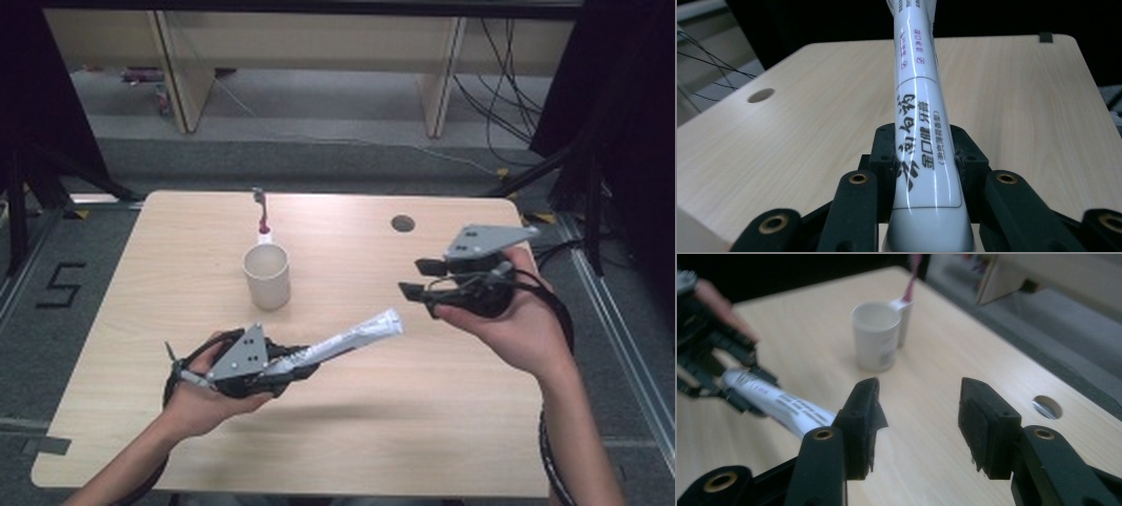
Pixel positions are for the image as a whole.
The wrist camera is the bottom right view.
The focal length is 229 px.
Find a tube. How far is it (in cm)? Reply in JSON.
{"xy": [776, 398], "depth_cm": 20.3}
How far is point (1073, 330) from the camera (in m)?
1.56
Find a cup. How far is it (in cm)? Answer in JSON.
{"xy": [876, 335], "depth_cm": 32.1}
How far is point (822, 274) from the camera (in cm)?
61.8
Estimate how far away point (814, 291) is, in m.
0.47
